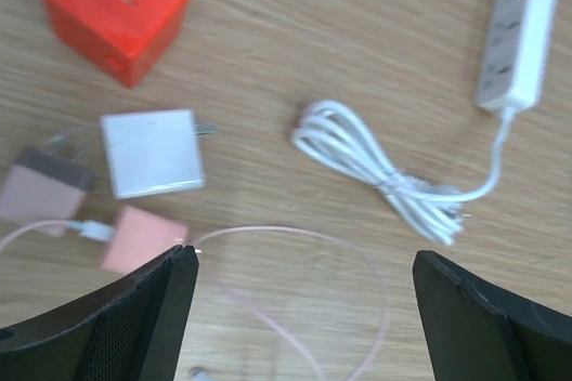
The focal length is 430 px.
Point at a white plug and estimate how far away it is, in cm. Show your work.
Location: (512, 69)
Edge pixels: (490, 28), (549, 39)
Apparent size = √((549 − 490)² + (39 − 28)²) = 60 px
True size ≈ 5.5 cm
Depth = focal length × true size / apparent size = 430 × 5.5 / 60 = 39.4 cm
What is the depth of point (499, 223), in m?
0.431
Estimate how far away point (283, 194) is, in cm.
33.8
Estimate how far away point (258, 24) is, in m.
0.338
